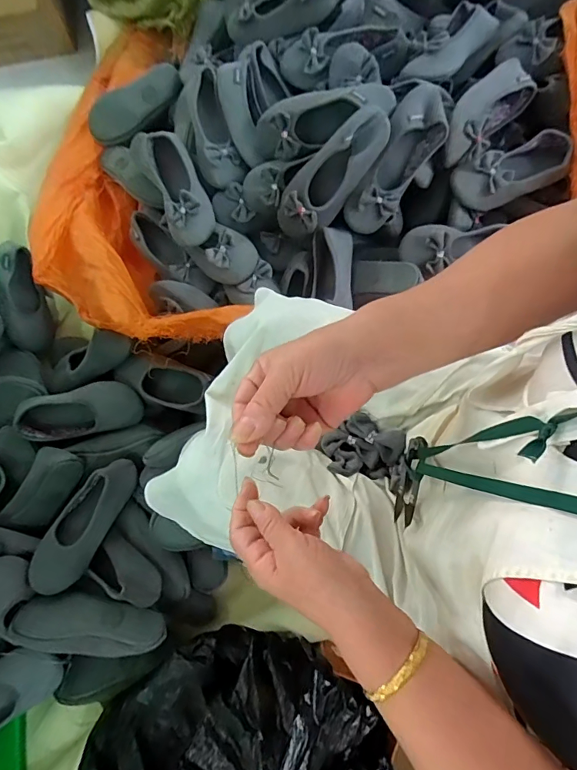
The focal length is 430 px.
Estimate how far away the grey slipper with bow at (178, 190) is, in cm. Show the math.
Edge pixels: (143, 132), (199, 245)
Physical size parallel to the image plane ≈ 24.2 cm
Apparent size = √((199 − 143)² + (245 − 132)²) = 126 px
Depth = focal length × physical size / apparent size = 430 × 24.2 / 126 = 82.6 cm
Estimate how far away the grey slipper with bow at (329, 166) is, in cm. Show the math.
Edge pixels: (377, 107), (287, 235)
Physical size parallel to the image plane ≈ 27.4 cm
Apparent size = √((377 − 287)² + (235 − 107)²) = 156 px
Depth = focal length × physical size / apparent size = 430 × 27.4 / 156 = 75.5 cm
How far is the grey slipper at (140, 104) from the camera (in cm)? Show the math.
Edge pixels: (91, 132), (181, 82)
Physical size parallel to the image plane ≈ 25.5 cm
Apparent size = √((181 − 91)² + (132 − 82)²) = 103 px
Depth = focal length × physical size / apparent size = 430 × 25.5 / 103 = 106.5 cm
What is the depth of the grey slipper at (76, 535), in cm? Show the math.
Edge pixels: (122, 459), (40, 594)
Physical size parallel to the image plane ≈ 26.4 cm
Apparent size = √((122 − 40)² + (594 − 459)²) = 158 px
Depth = focal length × physical size / apparent size = 430 × 26.4 / 158 = 71.8 cm
